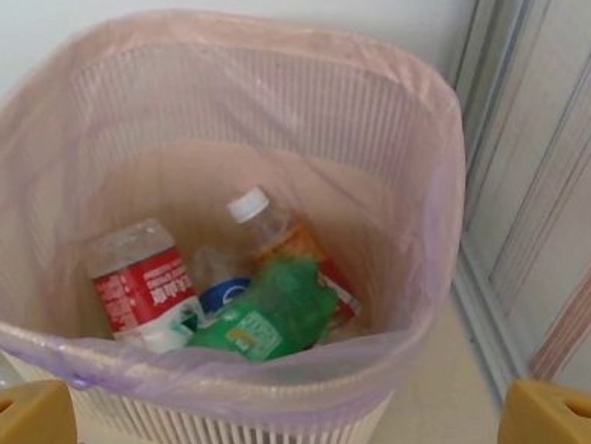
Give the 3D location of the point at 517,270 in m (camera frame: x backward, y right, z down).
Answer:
(-0.609, 0.224, 0.049)

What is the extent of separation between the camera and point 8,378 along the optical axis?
484 mm

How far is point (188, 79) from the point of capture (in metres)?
0.414

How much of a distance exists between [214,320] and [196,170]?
0.148 meters

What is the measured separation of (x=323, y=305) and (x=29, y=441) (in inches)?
13.54

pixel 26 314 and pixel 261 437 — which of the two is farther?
pixel 26 314

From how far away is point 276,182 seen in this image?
47.3 cm

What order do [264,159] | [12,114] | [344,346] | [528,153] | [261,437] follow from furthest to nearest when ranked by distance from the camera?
[528,153], [264,159], [12,114], [261,437], [344,346]

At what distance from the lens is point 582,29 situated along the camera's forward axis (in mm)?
459

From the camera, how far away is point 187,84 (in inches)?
16.37

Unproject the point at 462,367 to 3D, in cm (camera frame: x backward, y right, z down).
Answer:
(-56.2, 15.5, 13.4)

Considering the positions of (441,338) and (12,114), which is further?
(441,338)

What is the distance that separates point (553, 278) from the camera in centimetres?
54.5

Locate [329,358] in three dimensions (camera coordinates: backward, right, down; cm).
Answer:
(-23.3, 1.3, 5.2)

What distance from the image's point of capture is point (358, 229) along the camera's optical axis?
47.3cm

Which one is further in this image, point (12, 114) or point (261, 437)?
point (12, 114)

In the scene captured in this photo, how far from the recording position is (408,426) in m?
0.521

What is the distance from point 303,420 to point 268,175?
25.2 centimetres

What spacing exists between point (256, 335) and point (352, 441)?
0.088m

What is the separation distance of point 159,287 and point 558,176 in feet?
1.144

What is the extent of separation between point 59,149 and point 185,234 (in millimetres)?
156

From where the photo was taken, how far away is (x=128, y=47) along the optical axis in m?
0.388

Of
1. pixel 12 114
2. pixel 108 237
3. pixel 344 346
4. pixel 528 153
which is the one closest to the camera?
pixel 344 346
